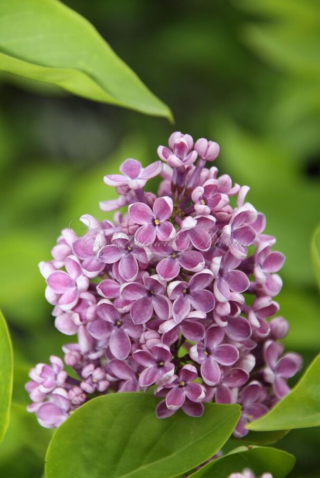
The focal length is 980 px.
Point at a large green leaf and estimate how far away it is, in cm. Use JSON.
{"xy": [250, 462], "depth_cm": 35.5}
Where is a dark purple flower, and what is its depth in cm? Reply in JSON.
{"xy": [213, 355], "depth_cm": 35.1}
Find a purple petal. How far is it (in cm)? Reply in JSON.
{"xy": [120, 344], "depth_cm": 35.1}
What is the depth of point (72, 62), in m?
0.421
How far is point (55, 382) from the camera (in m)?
0.371
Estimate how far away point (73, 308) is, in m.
0.357
